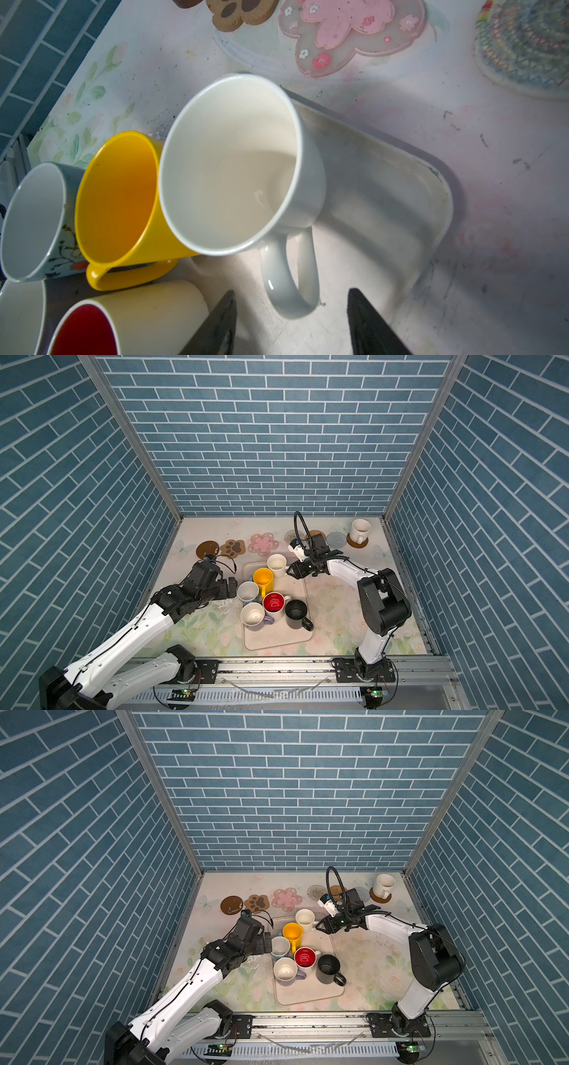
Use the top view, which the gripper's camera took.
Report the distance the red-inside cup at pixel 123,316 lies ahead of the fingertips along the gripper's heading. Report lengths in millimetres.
That'd be 23 millimetres.
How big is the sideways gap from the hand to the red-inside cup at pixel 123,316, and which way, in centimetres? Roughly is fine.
About 11 centimetres left, I think.
